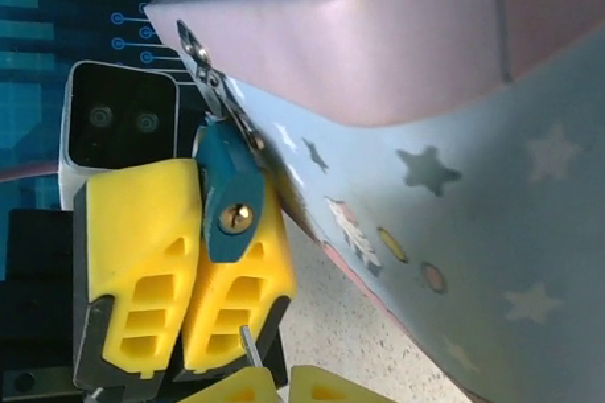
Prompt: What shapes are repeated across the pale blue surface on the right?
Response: Stars

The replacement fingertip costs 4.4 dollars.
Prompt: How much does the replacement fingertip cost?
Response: 4.4 dollars

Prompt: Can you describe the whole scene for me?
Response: Yellow and black gripper fingers hold a teal piece with a brass-coloured screw-like centre, beside a pink and pale blue item decorated with stars. A device with two round lenses on a black face sits at the upper left, and more yellow fingertips show at the bottom edge. A pale speckled surface is visible below.

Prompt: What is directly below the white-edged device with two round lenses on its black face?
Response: A yellow gripper finger

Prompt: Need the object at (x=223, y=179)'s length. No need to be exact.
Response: 3 cm

